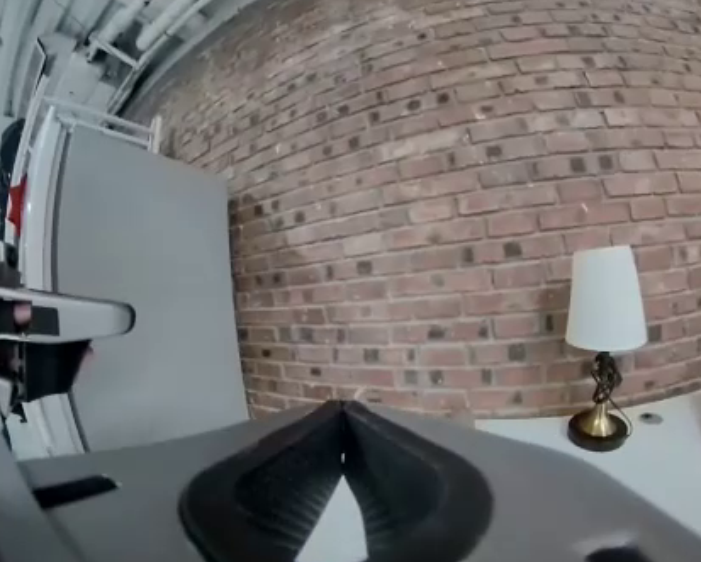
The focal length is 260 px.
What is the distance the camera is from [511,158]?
512 millimetres

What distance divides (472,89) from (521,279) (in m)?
0.492

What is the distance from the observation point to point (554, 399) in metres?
0.489

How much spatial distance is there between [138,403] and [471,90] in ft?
3.615

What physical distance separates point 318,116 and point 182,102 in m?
0.921

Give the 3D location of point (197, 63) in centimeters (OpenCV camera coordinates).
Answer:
(-79.9, -114.9, 96.8)

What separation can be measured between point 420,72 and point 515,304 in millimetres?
656

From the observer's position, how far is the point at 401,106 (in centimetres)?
60.4

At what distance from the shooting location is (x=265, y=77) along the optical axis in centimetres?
78.2

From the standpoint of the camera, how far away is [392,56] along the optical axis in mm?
600

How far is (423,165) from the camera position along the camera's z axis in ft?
1.951

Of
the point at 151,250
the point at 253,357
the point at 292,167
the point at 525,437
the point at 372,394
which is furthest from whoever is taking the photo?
the point at 253,357

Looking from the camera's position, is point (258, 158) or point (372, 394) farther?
point (258, 158)

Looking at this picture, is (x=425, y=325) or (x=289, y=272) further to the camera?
(x=289, y=272)

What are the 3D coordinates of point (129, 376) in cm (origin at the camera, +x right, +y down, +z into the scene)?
(-48.3, 21.3, 43.7)

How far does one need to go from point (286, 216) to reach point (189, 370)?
20.61 inches

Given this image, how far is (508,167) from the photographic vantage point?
1.695 ft

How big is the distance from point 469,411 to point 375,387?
0.811 ft

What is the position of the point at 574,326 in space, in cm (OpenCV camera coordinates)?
(42.2, 8.8, 39.3)

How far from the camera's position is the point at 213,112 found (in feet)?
2.954

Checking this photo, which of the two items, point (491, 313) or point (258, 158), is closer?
point (491, 313)

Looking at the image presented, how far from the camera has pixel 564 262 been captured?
480mm

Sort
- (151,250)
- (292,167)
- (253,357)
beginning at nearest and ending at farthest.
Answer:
(151,250), (292,167), (253,357)
